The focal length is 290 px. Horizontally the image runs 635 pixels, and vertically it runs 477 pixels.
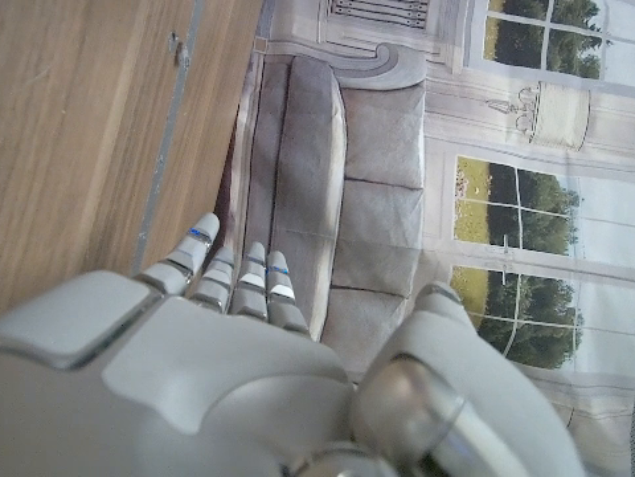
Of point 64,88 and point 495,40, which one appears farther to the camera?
point 495,40

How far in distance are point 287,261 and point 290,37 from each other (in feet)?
1.24

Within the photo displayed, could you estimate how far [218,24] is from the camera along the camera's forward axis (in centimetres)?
33.0

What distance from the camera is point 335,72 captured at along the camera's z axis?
54.9 cm

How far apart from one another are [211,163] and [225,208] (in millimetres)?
105

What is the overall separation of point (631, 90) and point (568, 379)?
53.7 centimetres

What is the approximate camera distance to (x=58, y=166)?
0.429 ft

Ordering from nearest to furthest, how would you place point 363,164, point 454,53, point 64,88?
point 64,88 < point 363,164 < point 454,53

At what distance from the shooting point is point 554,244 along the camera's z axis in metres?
0.57

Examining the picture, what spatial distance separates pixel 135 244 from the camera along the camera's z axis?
22.7cm

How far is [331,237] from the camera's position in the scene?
0.53 meters

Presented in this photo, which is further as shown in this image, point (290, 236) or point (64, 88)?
point (290, 236)

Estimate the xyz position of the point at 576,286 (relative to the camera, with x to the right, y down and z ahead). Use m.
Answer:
(0.472, 0.083, 0.578)

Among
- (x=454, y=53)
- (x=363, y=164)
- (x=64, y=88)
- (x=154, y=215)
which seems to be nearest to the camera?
(x=64, y=88)

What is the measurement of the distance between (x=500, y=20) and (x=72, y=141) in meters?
0.76

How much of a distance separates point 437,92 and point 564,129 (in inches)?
10.51

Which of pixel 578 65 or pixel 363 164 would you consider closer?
pixel 363 164

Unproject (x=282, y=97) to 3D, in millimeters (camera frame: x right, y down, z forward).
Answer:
(-65, -235, 531)

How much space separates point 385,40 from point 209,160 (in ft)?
1.34

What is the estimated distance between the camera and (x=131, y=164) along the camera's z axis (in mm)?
197

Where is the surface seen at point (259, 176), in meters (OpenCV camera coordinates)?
(-0.105, -0.102, 0.521)

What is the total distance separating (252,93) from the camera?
0.53 m

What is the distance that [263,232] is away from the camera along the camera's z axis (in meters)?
0.53
